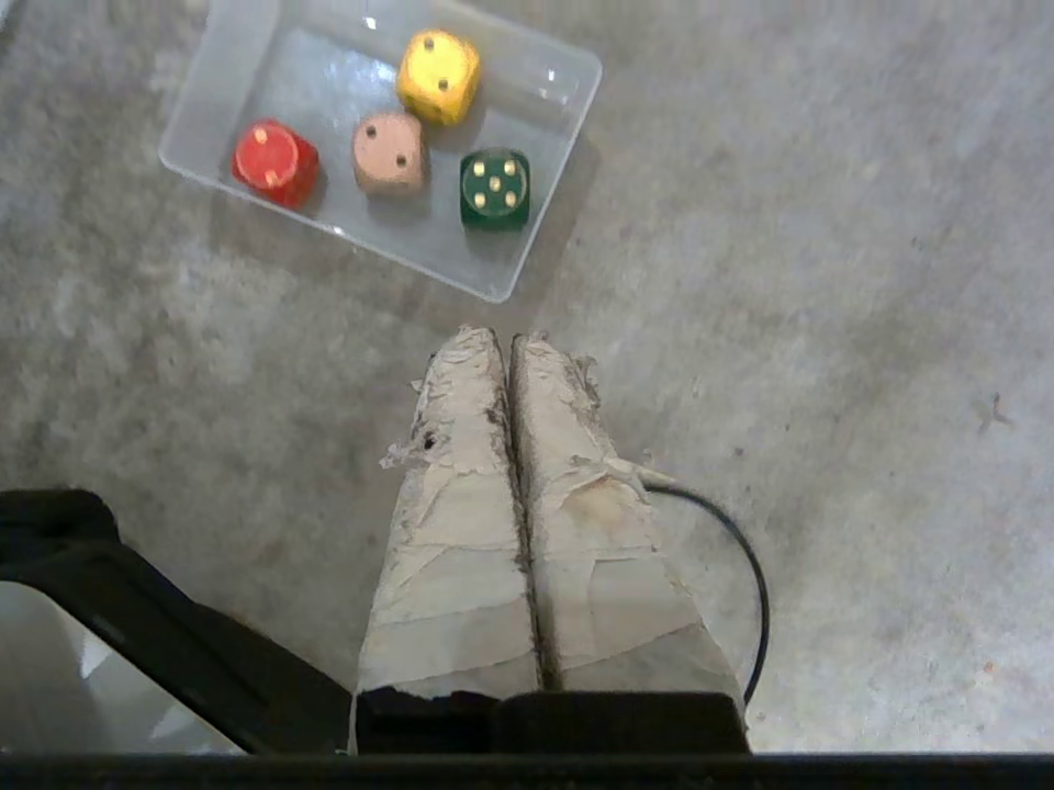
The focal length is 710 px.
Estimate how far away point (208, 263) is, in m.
0.564
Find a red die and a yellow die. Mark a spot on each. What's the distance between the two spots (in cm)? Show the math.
Red die: at (275, 160), depth ≈ 50.5 cm
Yellow die: at (439, 75), depth ≈ 49.3 cm
Difference in the image plane ≈ 13.1 cm
Depth difference = 50.5 − 49.3 = 1.2 cm
Distance = √(difference in the image plane² + depth difference²) = √(13.1² + 1.2²) = 13.2 cm
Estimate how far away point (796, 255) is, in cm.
53.7
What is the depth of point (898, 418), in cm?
54.0
